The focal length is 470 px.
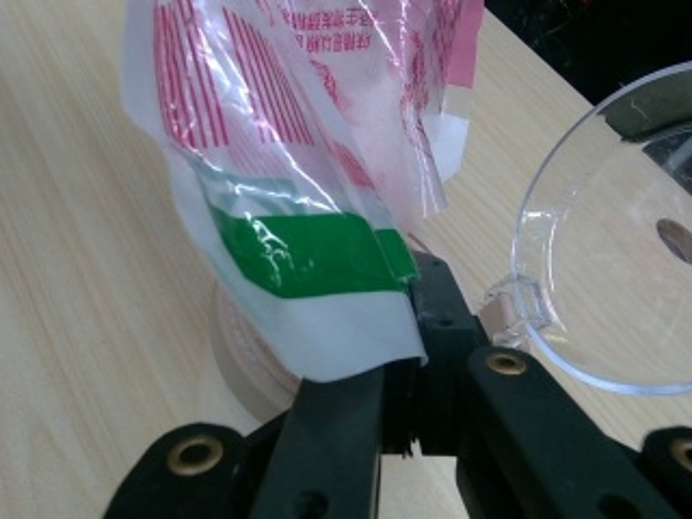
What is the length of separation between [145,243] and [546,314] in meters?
0.18

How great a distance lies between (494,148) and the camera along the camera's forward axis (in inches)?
14.86

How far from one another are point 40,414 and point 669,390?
0.20m

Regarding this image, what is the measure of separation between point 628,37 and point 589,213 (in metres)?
1.74

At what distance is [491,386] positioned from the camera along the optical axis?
0.219 feet

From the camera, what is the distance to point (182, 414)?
0.19 metres

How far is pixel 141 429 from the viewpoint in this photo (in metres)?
0.18

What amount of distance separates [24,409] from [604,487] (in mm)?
196

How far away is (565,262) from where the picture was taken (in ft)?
0.47

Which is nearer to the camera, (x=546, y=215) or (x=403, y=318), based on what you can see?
(x=403, y=318)

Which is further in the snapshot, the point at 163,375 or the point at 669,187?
the point at 163,375

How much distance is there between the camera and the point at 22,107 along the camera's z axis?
254mm

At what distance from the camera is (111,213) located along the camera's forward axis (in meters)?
0.23

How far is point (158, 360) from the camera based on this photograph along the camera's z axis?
20.1 centimetres

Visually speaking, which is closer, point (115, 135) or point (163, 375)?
point (163, 375)

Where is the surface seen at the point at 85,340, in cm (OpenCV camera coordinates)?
(-10.8, 3.4, 19.7)

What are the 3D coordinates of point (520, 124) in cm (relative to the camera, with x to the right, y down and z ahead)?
(15.5, -12.1, 41.4)

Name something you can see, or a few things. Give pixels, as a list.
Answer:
- plastic bag (301, 163)
- clear hinged lid (658, 236)
